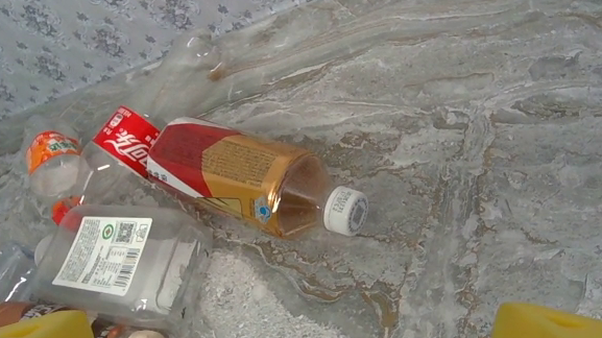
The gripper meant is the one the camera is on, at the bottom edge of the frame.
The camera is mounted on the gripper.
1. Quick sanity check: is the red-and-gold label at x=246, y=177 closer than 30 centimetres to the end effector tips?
yes
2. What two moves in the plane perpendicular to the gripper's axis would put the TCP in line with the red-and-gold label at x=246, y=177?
left by 2.9 centimetres, down by 5.0 centimetres
